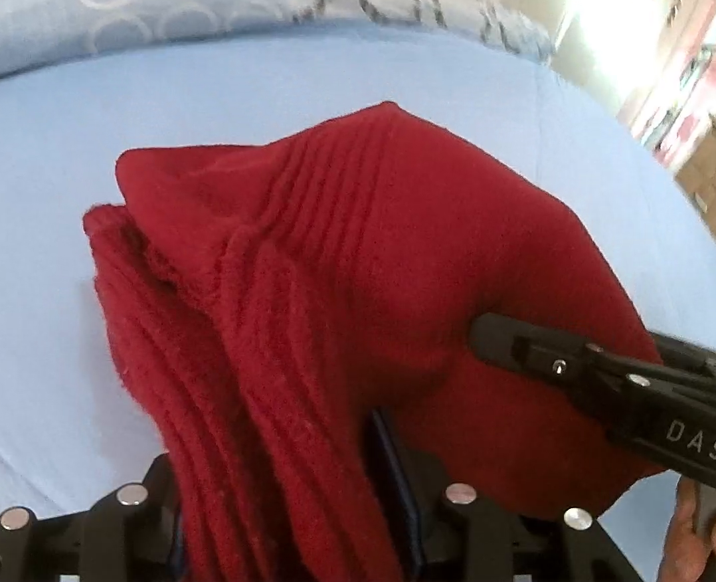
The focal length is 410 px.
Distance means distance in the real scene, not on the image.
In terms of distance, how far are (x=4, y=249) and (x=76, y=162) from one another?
11.2 cm

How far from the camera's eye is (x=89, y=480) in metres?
0.16

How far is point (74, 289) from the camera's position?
0.22 meters

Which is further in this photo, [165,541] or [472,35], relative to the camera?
[472,35]

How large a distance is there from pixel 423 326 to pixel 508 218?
0.06 meters

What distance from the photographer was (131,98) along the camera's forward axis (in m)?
0.37

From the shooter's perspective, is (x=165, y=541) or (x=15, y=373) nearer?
(x=165, y=541)

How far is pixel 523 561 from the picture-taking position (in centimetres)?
6.4

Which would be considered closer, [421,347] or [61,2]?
[421,347]

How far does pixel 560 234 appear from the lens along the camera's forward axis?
0.16m

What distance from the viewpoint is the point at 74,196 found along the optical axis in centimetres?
26.7

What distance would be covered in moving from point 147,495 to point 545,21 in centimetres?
171.7

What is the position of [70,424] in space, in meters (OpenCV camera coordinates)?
(-0.154, 0.073, 0.173)

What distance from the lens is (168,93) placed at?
0.39 m

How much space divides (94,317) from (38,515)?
0.417ft

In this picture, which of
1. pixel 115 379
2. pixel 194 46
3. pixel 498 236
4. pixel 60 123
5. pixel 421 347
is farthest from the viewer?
pixel 194 46

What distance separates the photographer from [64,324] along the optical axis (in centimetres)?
20.6

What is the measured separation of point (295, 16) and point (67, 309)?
577mm

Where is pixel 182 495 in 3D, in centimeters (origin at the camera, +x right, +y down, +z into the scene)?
(-3.5, 4.2, 7.1)

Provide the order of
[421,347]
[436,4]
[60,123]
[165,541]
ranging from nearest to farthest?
1. [165,541]
2. [421,347]
3. [60,123]
4. [436,4]

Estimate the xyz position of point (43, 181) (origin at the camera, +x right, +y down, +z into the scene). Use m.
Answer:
(-0.267, -0.101, 0.268)

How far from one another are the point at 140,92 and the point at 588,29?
179.3 cm

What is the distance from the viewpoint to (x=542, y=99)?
27.52 inches
